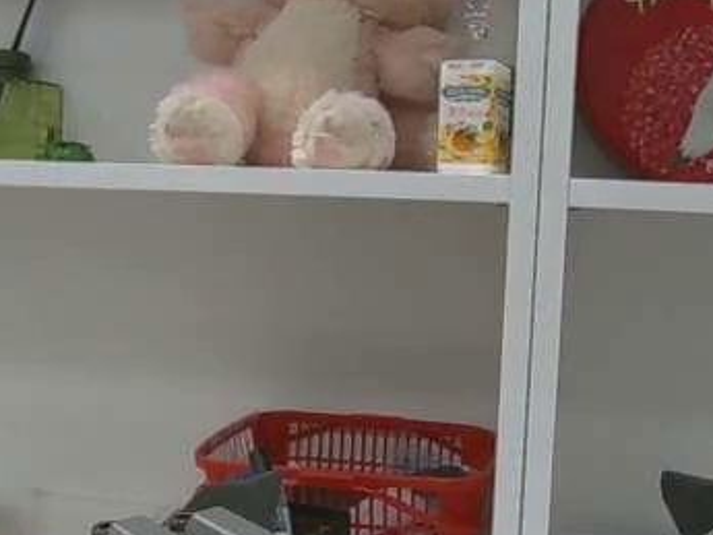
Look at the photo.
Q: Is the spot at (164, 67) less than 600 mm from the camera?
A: No
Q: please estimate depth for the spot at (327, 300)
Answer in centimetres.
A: Close to 80.7 cm.
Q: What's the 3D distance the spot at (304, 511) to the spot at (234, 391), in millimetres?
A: It's about 283 mm.
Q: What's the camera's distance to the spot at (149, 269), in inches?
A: The spot at (149, 269) sits about 33.4 in away.
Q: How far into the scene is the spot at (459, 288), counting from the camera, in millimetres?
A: Looks like 776 mm.
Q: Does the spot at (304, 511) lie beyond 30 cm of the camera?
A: Yes
